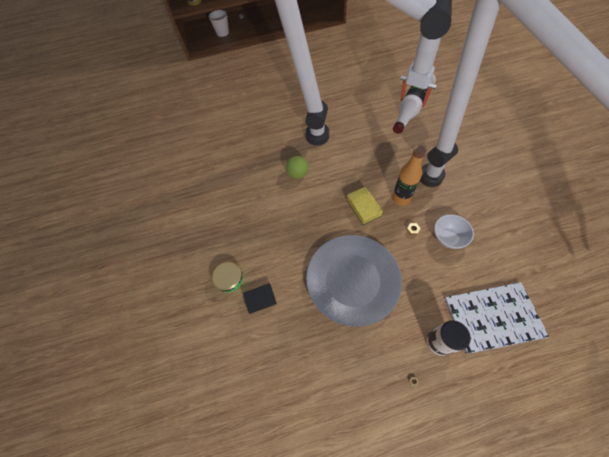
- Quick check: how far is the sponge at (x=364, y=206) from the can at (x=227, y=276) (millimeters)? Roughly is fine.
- 461 millimetres
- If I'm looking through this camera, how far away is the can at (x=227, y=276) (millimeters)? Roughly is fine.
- 899 millimetres
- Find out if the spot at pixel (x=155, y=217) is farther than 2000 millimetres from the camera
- no
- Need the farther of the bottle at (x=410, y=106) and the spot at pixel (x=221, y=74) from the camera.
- the spot at pixel (x=221, y=74)
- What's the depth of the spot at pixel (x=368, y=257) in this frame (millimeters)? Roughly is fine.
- 930 millimetres
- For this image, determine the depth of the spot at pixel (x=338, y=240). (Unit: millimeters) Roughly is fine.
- 944 millimetres
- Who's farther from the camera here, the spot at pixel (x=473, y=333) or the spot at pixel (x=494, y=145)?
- the spot at pixel (x=494, y=145)
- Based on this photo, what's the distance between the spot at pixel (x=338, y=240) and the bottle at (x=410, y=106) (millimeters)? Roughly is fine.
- 440 millimetres
